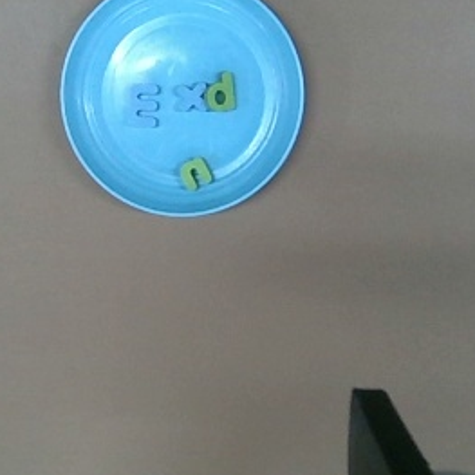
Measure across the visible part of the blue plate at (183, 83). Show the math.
True size ≈ 19.8 cm
Opposite edges: (62, 94), (302, 94)
Size in the image = 302 - 62 = 240 px
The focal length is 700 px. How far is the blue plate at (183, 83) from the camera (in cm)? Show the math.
Depth = focal length * true size / size in the image = 700 * 19.8 / 240 = 57.8 cm
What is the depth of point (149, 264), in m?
0.616
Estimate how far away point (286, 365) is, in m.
0.626
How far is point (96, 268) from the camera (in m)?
0.617
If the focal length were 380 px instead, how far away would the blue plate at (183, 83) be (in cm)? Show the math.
Depth = focal length * true size / size in the image = 380 * 19.8 / 240 = 31.4 cm
